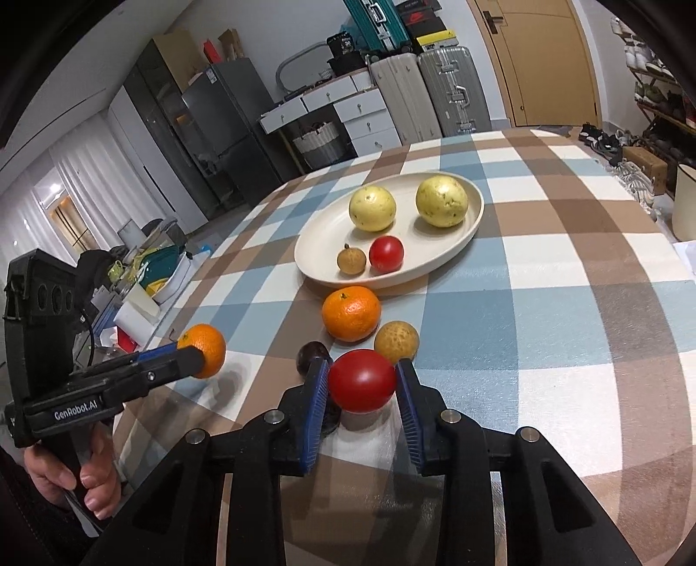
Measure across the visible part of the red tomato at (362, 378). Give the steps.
True span ≈ 3.0 cm
Opposite edges: (362, 348), (362, 412)
Span in the image = 412 - 348 = 64 px
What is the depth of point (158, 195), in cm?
277.0
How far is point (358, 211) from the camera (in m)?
0.255
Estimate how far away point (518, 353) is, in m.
0.138
